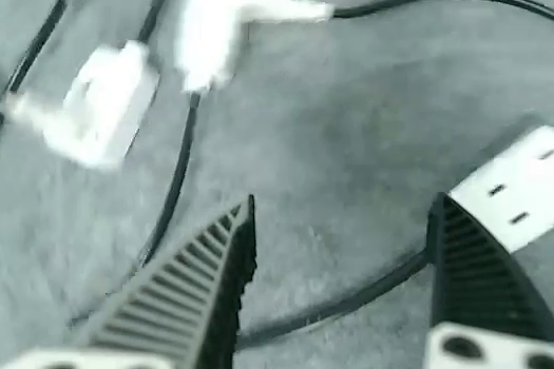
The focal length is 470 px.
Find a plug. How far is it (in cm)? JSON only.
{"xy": [91, 129], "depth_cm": 20.1}
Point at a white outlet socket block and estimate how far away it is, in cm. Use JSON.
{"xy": [538, 181], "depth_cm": 17.0}
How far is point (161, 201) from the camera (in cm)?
21.2
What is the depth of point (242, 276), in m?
0.107
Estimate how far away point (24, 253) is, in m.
0.217
